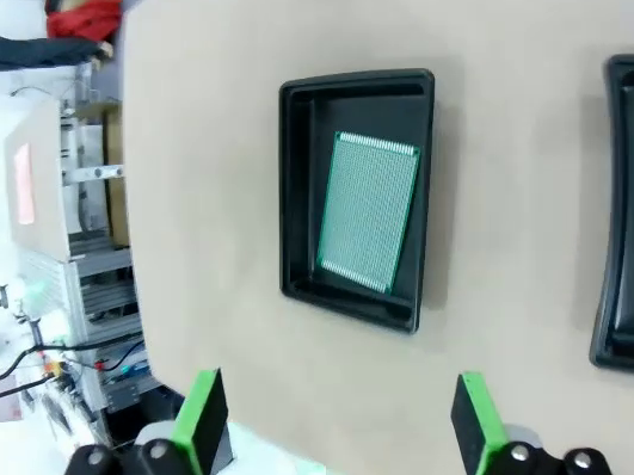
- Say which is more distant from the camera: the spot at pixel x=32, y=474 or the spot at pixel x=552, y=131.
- Between the spot at pixel x=32, y=474 and the spot at pixel x=552, y=131, the object deeper in the scene is the spot at pixel x=32, y=474.
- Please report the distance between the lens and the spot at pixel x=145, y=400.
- The spot at pixel x=145, y=400 is at a depth of 199 cm.
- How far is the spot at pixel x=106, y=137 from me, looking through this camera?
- In this image, the depth of the spot at pixel x=106, y=137 is roughly 162 cm.
